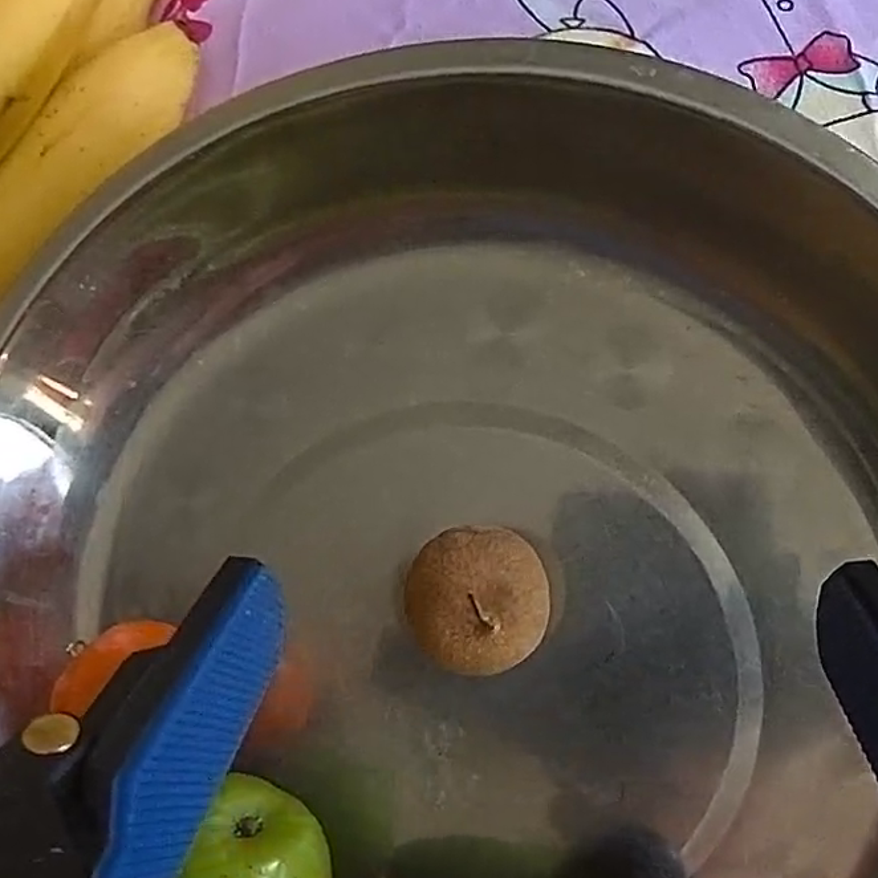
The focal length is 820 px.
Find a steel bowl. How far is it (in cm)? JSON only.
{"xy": [597, 304], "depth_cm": 15.7}
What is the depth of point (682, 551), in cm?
14.6
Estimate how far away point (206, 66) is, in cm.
19.4
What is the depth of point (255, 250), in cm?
16.1
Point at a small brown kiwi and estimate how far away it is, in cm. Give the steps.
Pixel: (479, 585)
Endpoints: (403, 601), (549, 601)
Size in pixels = 549 − 403 = 146 px
Actual size ≈ 2.4 cm
Distance from the camera = focal length × actual size / size in pixels = 820 × 2.4 / 146 = 13.5 cm
